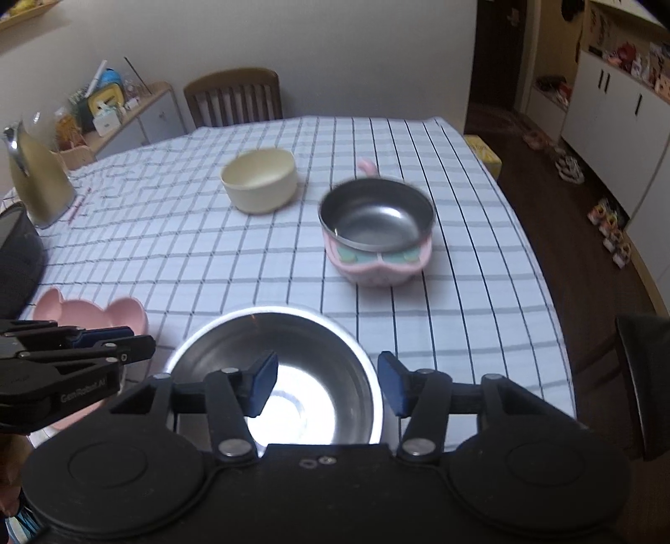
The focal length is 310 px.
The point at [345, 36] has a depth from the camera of 91 centimeters.
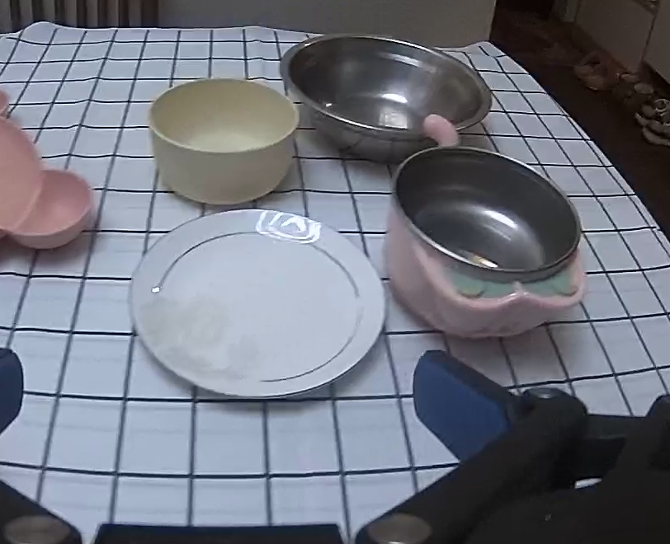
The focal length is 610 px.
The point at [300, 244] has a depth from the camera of 42 centimeters.
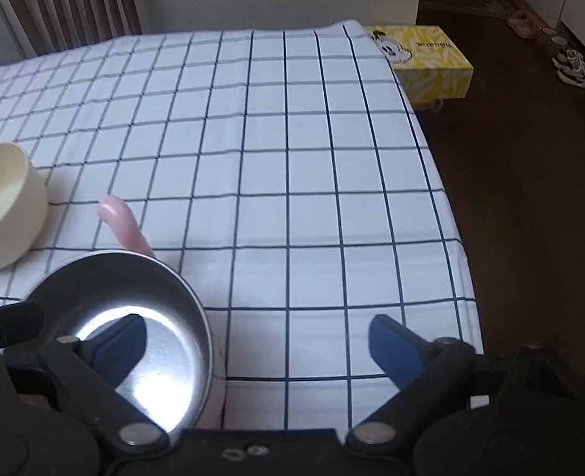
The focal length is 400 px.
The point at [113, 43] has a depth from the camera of 45 centimeters.
